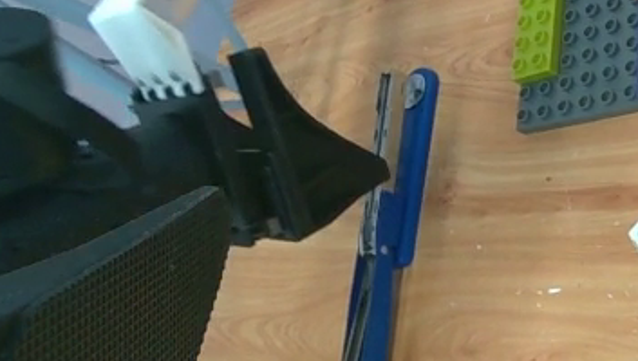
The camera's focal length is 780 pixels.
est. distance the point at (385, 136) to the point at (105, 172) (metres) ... 0.25
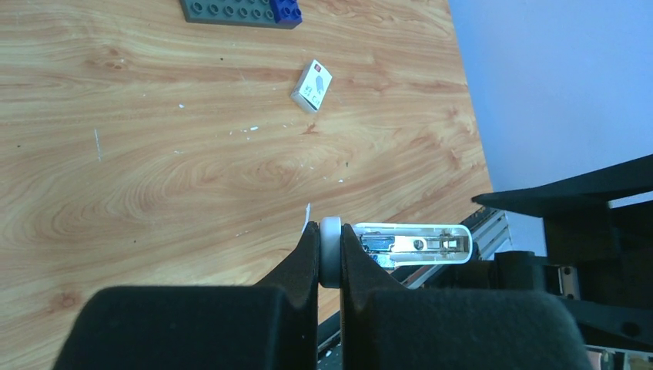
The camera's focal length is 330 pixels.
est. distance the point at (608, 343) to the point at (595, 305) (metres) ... 0.03
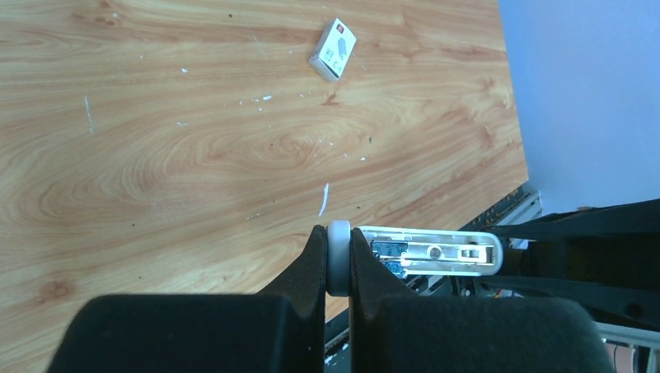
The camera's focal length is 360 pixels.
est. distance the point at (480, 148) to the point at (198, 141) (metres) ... 0.47
